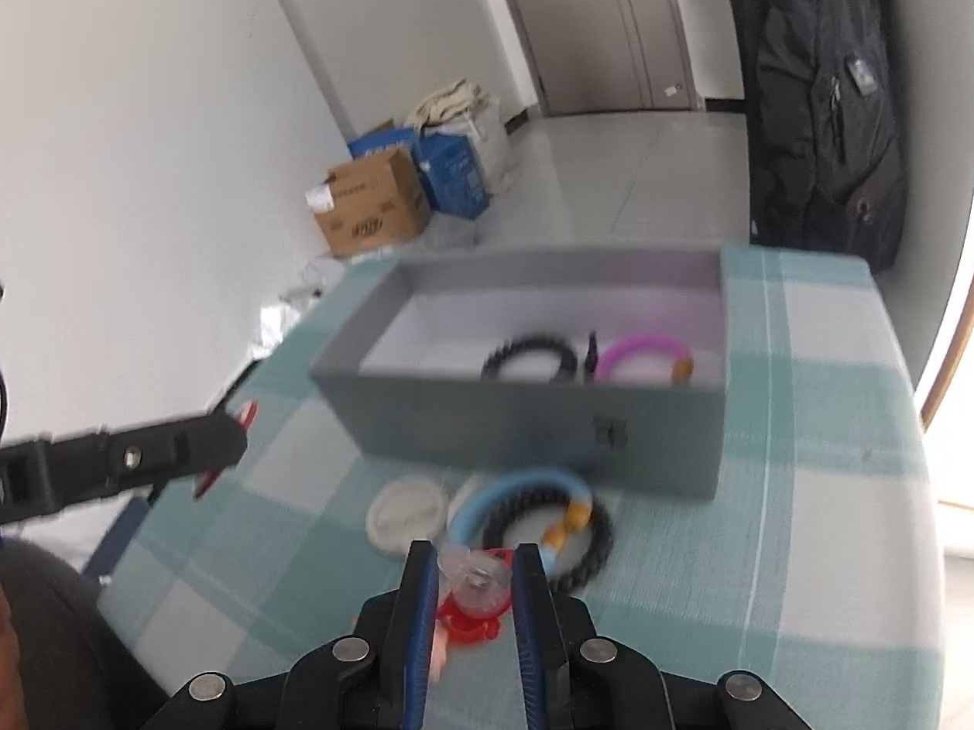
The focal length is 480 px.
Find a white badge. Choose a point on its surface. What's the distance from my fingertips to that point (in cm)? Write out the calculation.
Where the fingertips would meet: pixel (480, 565), depth ≈ 12.9 cm
White badge: pixel (406, 515), depth ≈ 21.7 cm
Forward = object depth - fingertip depth = 21.7 - 12.9 = 8.8 cm
Right of the fingertips ≈ -3.3 cm
Down from the fingertips ≈ 0.1 cm
Total distance = sqrt(forward^2 + right^2 + down^2) = sqrt(8.8^2 + (-3.3)^2 + 0.1^2) = 9.4 cm
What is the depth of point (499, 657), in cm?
16.2
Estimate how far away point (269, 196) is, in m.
1.05
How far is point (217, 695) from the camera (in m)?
0.06
